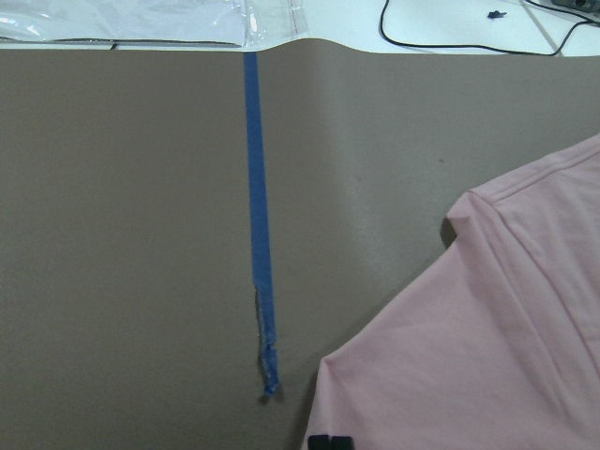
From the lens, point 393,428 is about 189 millimetres away.
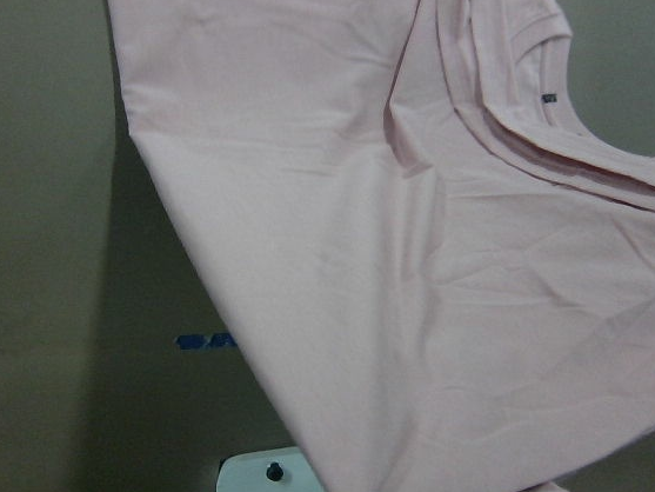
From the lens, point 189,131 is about 363 millimetres away.
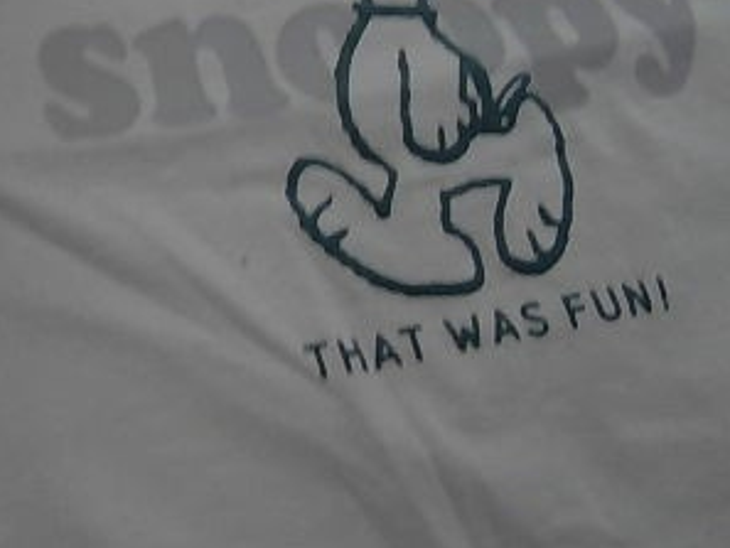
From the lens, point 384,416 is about 300 millimetres away.
